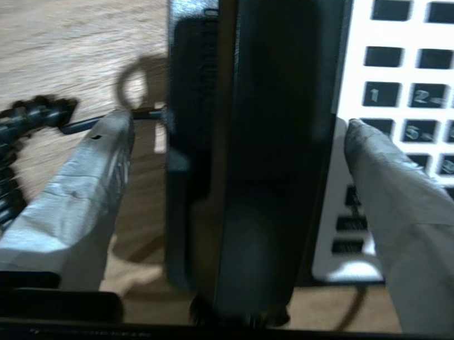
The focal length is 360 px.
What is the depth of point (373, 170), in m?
0.084
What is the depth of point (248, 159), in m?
0.121
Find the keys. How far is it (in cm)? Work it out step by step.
Position in the image: (439, 95)
Endpoints: (411, 95), (444, 96)
Span in pixels = √((444 - 411)² + (96 - 95)²) = 33 px
Actual span ≈ 1.5 cm
Depth = focal length × actual span / span in pixels = 360 × 1.5 / 33 = 16.4 cm
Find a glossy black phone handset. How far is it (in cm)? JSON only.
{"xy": [271, 134], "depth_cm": 11.9}
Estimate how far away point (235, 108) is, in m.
0.116
